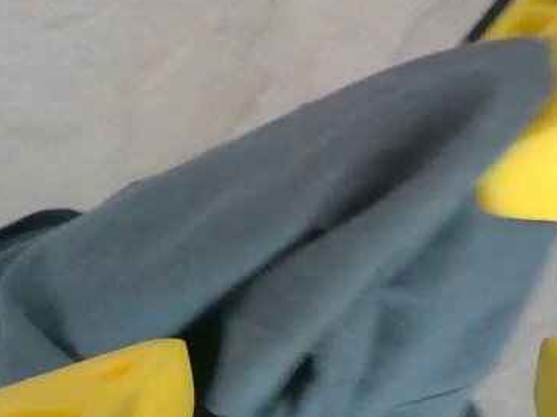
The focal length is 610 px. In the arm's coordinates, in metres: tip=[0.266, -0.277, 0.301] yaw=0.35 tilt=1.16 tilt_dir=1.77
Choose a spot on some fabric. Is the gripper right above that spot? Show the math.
Fabric: pixel (331, 275)
Spot straight below the gripper: below the image
Offset right in the image: about 0.000 m
Offset up in the image: about 0.026 m
Image right, in the arm's axes = (cos(yaw), sin(yaw)) = (cos(0.35), sin(0.35)) = (0.939, 0.343)
Image up, in the arm's axes = (-sin(yaw), cos(yaw)) = (-0.343, 0.939)
Move = offset right * image right + offset up * image up = 0.000 * (0.939, 0.343) + 0.026 * (-0.343, 0.939) = (-0.009, 0.024) m
Target = tip + move = (0.266, -0.277) + (-0.009, 0.024) = (0.257, -0.253) m
Length of the move = sqrt((-0.009)^2 + 0.024^2) = 0.026 m
Lined up (within 0.02 m)? 0.026 >= 0.02, so no
